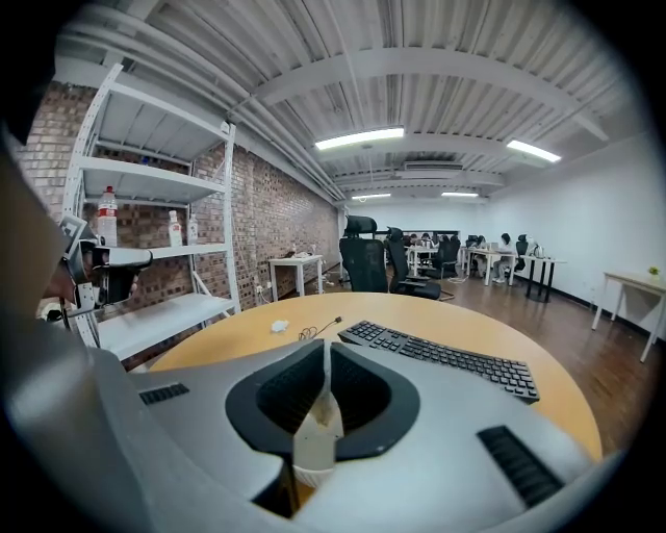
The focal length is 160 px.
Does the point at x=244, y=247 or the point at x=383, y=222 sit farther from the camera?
the point at x=383, y=222
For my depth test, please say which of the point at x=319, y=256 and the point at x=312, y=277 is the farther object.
the point at x=312, y=277
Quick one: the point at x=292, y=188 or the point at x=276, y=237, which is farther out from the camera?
the point at x=292, y=188
